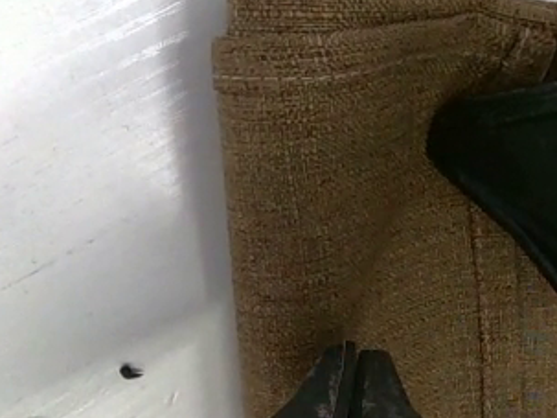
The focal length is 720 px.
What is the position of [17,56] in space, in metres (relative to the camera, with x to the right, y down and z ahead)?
(-0.046, -0.027, 0.139)

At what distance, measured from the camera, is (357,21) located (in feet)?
0.443

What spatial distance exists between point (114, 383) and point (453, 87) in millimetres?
99

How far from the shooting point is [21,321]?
0.499 ft

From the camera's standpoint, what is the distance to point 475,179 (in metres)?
0.152

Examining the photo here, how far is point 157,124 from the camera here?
0.497 ft

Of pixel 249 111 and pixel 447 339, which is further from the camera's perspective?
pixel 447 339

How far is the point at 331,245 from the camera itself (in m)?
0.148

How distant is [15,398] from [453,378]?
101 mm

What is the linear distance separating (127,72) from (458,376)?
0.344ft

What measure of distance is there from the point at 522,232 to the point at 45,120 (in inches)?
3.77

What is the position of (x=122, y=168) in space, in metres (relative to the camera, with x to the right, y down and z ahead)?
(-0.031, -0.008, 0.151)

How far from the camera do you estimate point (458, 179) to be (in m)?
0.156

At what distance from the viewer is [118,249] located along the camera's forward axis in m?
0.156

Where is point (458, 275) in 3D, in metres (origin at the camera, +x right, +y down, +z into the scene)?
(0.044, 0.016, 0.171)

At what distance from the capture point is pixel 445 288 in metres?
0.170

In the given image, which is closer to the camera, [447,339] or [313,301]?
[313,301]

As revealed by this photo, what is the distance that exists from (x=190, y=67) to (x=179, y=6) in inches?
0.45

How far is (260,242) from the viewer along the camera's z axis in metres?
0.147

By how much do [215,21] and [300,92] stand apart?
2.7cm
